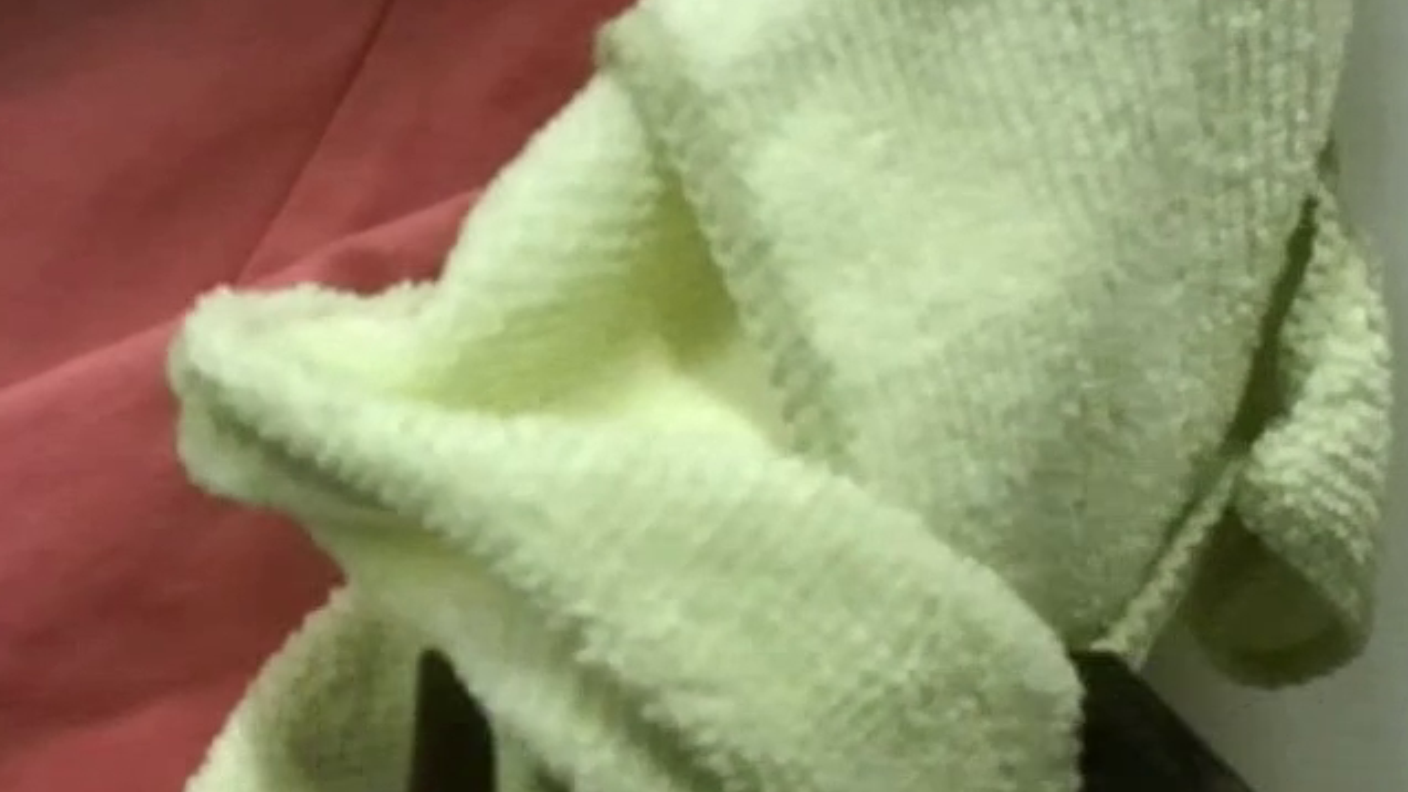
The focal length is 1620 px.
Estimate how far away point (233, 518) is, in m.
0.190
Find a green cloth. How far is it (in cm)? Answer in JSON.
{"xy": [876, 386], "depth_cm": 14.0}
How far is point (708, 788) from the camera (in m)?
0.133
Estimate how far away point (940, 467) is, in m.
0.141
